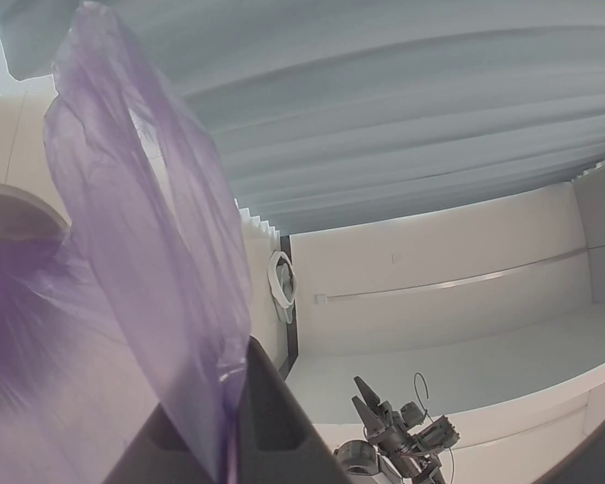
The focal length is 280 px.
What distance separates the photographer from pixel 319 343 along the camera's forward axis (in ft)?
7.75

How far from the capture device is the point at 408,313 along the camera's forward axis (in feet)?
7.45

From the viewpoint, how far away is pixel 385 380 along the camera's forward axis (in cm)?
182.7

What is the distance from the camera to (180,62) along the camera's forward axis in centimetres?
40.9

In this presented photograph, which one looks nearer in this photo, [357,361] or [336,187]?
[336,187]

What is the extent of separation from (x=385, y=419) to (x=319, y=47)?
0.66 meters

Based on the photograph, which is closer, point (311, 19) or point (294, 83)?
point (311, 19)

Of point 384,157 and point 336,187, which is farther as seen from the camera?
point 336,187

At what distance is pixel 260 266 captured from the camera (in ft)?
5.82

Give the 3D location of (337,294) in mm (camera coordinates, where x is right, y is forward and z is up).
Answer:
(282, 2335, -414)

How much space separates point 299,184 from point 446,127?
2.002ft

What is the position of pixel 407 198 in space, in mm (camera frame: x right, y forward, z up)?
(615, 1664, 238)

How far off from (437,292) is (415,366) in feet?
1.91

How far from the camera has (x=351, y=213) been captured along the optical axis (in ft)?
6.11

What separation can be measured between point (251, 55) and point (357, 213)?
1.53m

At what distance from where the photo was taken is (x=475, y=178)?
1452 mm

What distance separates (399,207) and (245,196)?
3.489ft

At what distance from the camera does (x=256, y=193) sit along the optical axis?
124.5 cm

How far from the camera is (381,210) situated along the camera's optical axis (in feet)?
6.11

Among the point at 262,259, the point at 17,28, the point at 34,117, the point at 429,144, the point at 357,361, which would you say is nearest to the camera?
the point at 17,28

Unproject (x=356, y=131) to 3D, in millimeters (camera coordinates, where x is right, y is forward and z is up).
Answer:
(166, 805, 313)

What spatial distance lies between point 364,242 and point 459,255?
0.76m

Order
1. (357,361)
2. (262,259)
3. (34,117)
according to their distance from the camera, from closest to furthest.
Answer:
(34,117)
(262,259)
(357,361)
